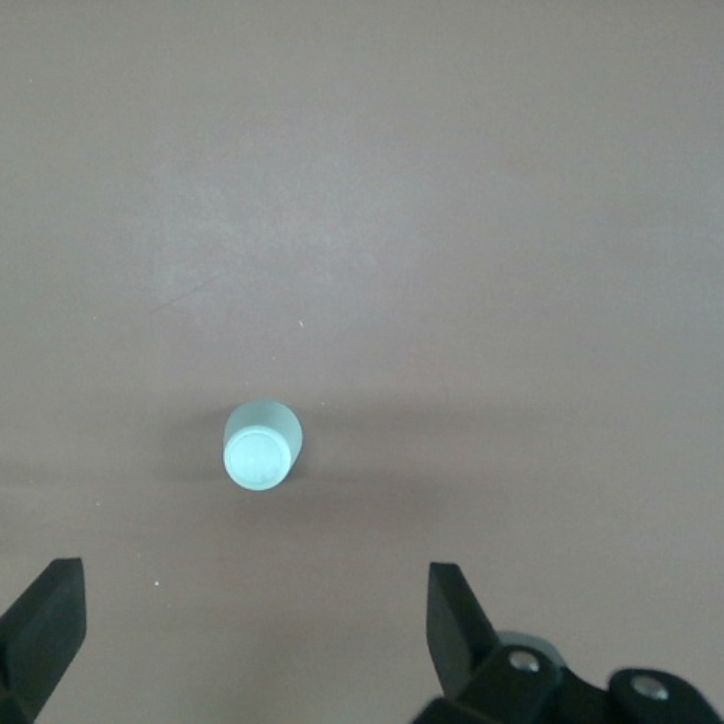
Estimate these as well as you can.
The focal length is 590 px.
In the pointing direction, the distance still to close between the jaws and the mint cup at pixel <263, 445> is 12.6 inches.
